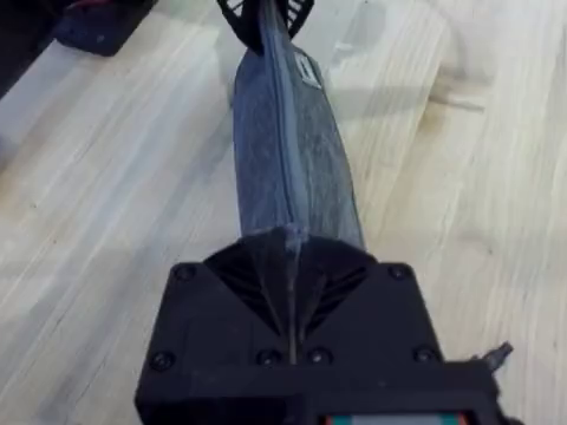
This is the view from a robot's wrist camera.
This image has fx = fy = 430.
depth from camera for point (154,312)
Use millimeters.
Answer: About 298 millimeters from the camera.
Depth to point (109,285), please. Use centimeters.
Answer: Looks like 30.9 centimeters.
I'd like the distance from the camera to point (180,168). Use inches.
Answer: 13.7 inches, roughly.
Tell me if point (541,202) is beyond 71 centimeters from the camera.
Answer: no
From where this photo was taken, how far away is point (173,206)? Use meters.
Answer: 0.334 meters or so.
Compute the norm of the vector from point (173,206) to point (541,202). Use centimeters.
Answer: 27.3 centimeters
